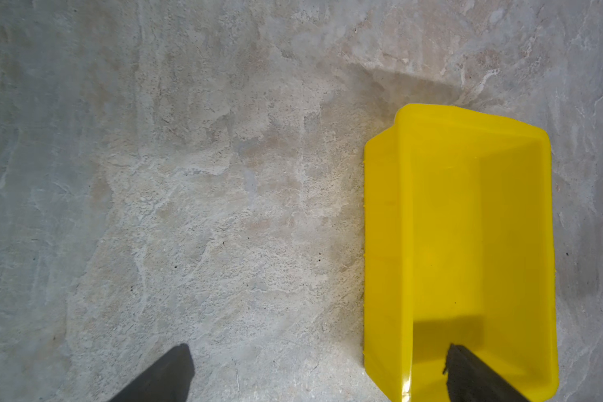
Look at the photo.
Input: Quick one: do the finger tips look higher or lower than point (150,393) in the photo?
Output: higher
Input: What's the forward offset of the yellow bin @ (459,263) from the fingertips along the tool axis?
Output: 18.9 centimetres
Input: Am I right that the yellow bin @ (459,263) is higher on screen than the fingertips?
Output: yes
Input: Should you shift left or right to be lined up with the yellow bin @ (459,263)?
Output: right
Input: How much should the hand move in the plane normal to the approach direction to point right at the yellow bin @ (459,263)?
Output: right: 16.4 centimetres, down: 11.6 centimetres
